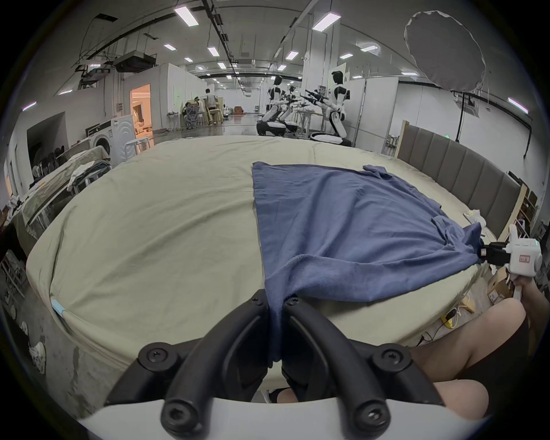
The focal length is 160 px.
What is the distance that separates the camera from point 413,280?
15.7cm

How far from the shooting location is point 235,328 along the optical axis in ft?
0.230

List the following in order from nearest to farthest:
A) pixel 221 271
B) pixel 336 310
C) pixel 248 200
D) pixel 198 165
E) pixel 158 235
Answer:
pixel 336 310, pixel 221 271, pixel 158 235, pixel 248 200, pixel 198 165

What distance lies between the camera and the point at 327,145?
0.958 metres

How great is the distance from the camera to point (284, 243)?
21.6 centimetres

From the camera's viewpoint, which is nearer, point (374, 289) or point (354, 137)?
point (374, 289)

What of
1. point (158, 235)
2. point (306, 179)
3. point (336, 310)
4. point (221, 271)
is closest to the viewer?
point (336, 310)

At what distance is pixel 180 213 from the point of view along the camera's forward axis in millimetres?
255

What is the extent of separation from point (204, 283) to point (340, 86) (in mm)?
3009

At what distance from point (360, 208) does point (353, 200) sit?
0.081 feet

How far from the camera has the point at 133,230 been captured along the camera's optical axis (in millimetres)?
207

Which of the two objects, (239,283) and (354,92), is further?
(354,92)

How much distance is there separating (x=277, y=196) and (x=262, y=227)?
9.7 cm

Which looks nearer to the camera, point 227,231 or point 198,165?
point 227,231

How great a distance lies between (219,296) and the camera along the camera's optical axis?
151mm

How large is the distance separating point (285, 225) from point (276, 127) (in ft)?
13.040

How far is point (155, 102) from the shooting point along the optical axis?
4.223 metres

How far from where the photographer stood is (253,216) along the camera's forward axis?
0.265 metres

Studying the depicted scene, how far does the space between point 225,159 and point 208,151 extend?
0.545 ft

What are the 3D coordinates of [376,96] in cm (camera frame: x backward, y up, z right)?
(-215.3, 244.9, 198.7)

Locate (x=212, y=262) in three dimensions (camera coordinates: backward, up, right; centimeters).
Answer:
(-18.5, -5.1, -7.7)

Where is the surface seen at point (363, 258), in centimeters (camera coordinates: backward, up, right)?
(-18.2, -4.8, 11.0)

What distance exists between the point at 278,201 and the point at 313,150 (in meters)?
0.571
